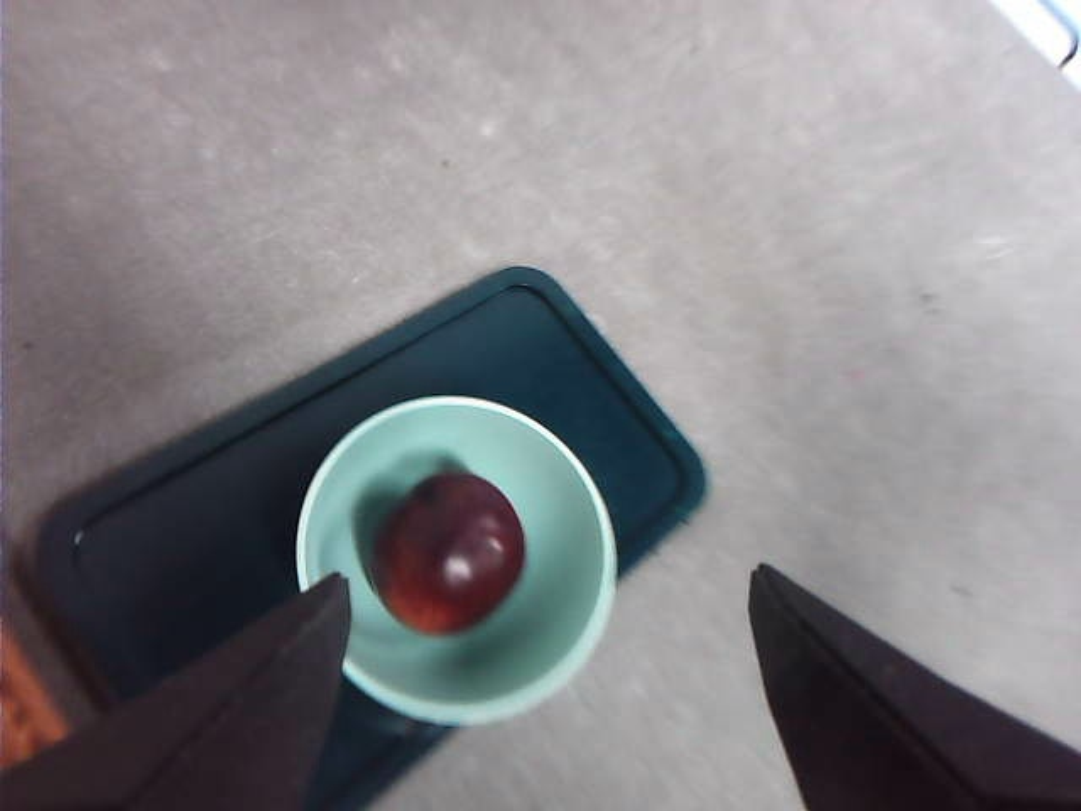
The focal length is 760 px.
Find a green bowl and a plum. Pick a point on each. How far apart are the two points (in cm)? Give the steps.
Green bowl: pixel (573, 609), depth ≈ 31.4 cm
Plum: pixel (448, 553), depth ≈ 29.7 cm
Offset in the image plane ≈ 5.5 cm
Depth offset = 31.4 - 29.7 = 1.7 cm
Straight-line distance = √(offset in the image plane² + depth offset²) = √(5.5² + 1.7²) = 5.8 cm
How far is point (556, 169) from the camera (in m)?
0.466
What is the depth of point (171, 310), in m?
0.357
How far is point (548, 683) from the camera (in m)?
0.288
